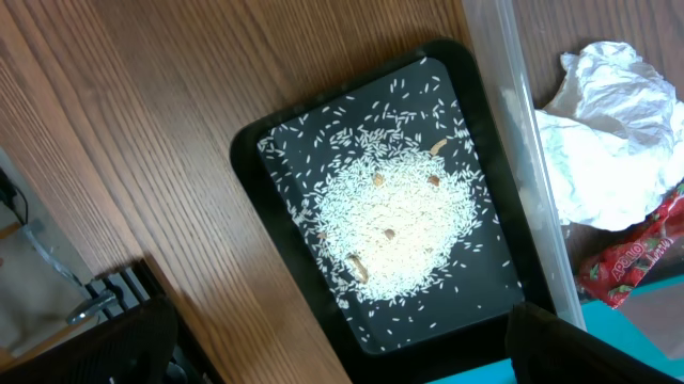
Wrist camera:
measured fingertip distance to the red snack wrapper (cm):
27.8
lateral move to align with the black tray at pixel (476, 307) (cm):
right: 12.8
gripper approach distance the black tray at pixel (476, 307) (cm):
18.0
